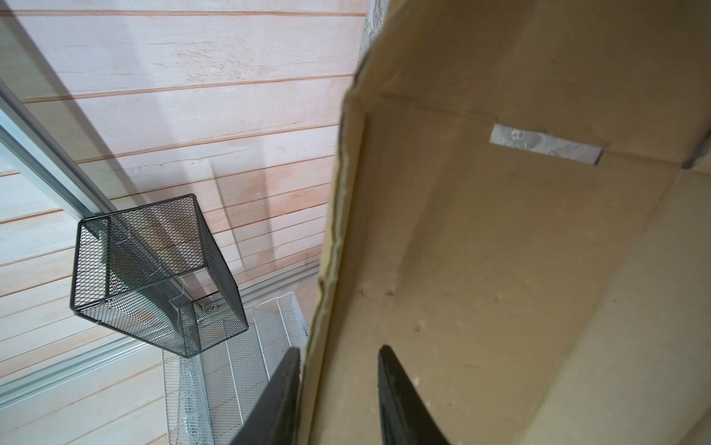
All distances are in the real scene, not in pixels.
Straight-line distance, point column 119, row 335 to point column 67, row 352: nine centimetres.
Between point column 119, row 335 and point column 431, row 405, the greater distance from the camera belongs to point column 119, row 335.
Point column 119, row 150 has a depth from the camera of thirty-one centimetres.
